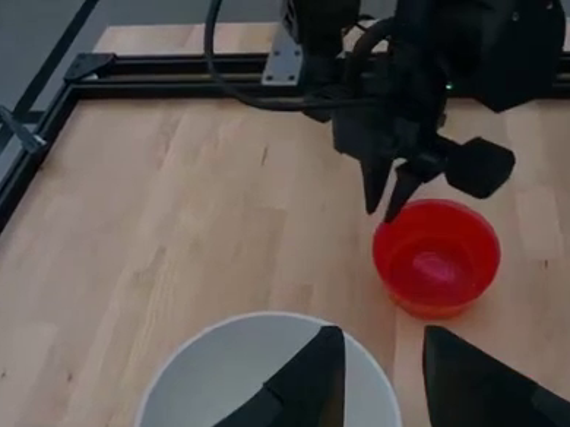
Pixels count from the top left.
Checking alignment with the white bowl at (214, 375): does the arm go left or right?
I'm going with left.
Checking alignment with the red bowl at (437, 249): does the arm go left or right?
I'm going with right.
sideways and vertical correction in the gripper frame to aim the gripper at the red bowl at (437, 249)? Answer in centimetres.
The gripper should go 8.2 centimetres right and 9.2 centimetres down.
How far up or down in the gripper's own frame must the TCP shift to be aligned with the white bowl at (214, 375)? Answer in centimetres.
Move the gripper 11.6 centimetres down.
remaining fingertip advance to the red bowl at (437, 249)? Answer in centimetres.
The red bowl at (437, 249) is 36.4 centimetres ahead.
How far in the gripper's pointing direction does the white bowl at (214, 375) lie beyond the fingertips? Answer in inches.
About 6.7 inches.
